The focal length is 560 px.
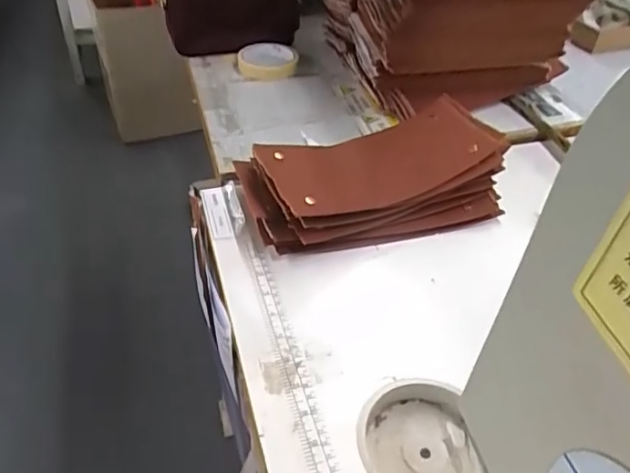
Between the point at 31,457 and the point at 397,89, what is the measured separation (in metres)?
1.30

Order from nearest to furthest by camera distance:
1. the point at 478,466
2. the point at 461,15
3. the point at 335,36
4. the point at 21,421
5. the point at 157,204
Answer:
1. the point at 478,466
2. the point at 461,15
3. the point at 335,36
4. the point at 21,421
5. the point at 157,204

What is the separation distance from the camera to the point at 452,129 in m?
0.60

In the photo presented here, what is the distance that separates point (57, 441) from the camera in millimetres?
1415

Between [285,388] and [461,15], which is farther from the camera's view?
[461,15]

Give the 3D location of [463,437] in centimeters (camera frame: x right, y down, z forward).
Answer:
(11.6, 15.7, 44.0)

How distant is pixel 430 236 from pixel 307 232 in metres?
0.13

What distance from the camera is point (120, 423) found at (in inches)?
57.97

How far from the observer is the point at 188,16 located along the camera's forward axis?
0.82 meters

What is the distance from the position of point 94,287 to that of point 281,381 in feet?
3.90

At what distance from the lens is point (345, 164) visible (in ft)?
1.91

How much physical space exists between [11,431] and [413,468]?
1300 millimetres

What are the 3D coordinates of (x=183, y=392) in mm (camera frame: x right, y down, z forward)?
(-360, 427, 1515)

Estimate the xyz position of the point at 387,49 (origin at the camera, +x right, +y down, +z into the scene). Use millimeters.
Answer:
(85, -219, 660)

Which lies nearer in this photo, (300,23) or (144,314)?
(300,23)

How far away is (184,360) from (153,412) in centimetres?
16.0

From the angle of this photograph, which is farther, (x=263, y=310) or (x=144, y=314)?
(x=144, y=314)

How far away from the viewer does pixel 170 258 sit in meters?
1.61

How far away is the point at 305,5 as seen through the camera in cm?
98.0

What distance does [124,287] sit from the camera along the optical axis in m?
1.50

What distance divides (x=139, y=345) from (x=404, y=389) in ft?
3.92

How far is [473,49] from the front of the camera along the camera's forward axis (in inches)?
27.27

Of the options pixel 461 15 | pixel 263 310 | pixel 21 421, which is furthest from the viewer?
pixel 21 421
